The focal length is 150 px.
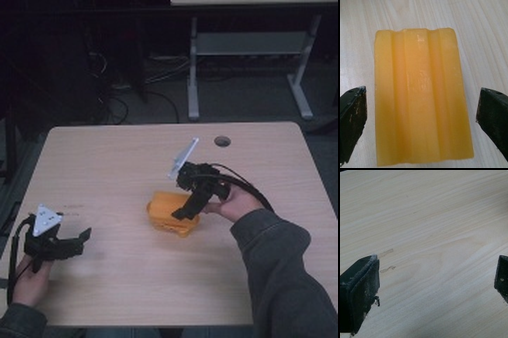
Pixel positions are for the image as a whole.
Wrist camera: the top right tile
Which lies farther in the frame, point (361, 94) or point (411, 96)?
point (411, 96)

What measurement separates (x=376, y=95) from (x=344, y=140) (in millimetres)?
53

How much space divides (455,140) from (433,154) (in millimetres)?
19

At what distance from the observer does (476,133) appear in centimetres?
20.6

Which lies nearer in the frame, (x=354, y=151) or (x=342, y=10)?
(x=354, y=151)

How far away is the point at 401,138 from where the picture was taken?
110mm

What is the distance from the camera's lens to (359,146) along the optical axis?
0.18m

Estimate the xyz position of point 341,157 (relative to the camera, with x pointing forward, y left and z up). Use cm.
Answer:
(6.5, 3.8, -3.3)

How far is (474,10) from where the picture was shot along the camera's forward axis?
245mm

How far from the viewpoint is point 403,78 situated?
0.392 feet

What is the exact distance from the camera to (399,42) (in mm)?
126

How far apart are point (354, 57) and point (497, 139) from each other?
19.4cm

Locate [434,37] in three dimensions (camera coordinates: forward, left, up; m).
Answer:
(0.132, -0.009, 0.040)

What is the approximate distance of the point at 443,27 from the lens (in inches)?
9.13

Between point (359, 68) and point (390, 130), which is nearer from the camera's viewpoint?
point (390, 130)

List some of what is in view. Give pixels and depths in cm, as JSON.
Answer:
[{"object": "block", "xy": [421, 94], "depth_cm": 11.8}]

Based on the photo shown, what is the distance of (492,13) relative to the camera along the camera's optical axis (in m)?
0.25
